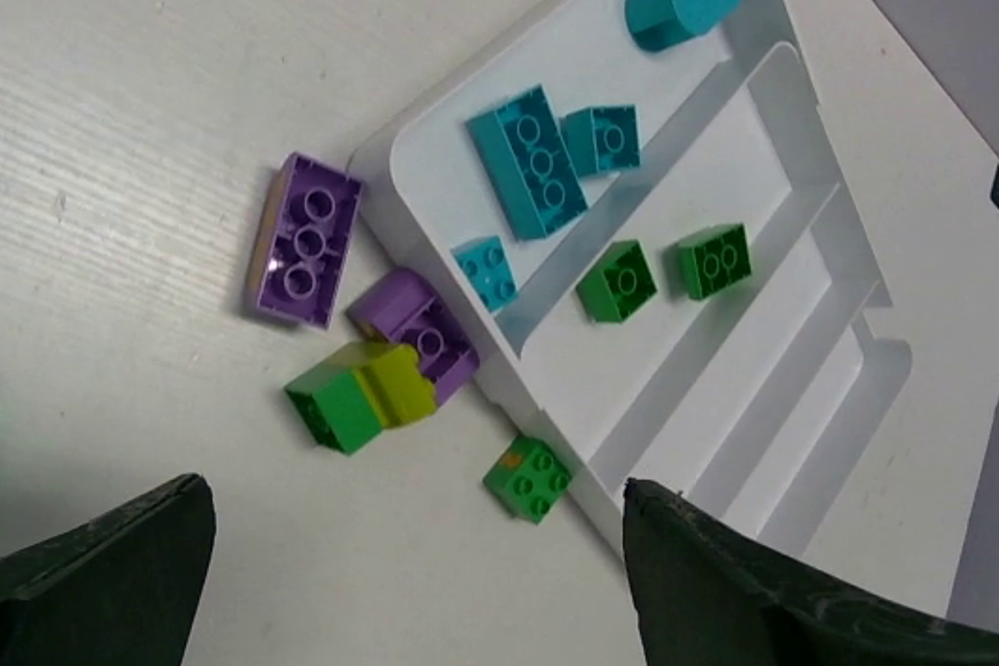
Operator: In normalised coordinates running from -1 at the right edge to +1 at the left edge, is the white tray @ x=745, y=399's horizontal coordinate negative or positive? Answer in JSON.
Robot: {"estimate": "negative"}
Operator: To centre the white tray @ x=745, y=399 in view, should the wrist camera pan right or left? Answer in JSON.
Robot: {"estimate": "right"}
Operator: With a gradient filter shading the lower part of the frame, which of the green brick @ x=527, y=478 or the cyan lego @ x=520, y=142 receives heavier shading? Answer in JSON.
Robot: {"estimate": "the green brick"}
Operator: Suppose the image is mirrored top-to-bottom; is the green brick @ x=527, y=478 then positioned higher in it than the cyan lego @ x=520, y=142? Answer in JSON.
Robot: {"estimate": "yes"}
